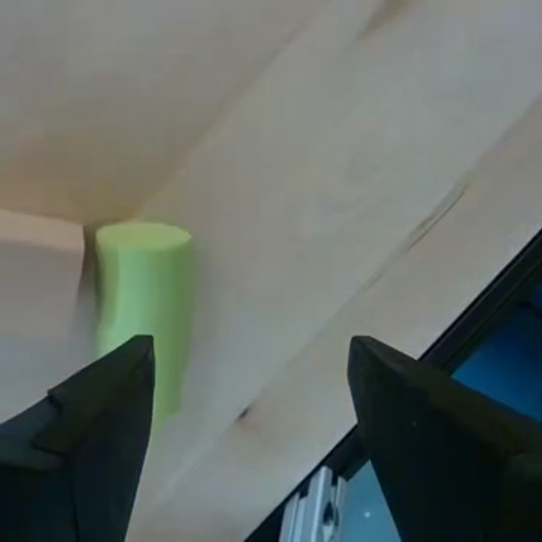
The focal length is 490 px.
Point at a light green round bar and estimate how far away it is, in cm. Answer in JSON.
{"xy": [143, 249], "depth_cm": 14.3}
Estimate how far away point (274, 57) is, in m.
0.163
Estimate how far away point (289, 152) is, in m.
0.177
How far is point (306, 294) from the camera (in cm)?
20.0
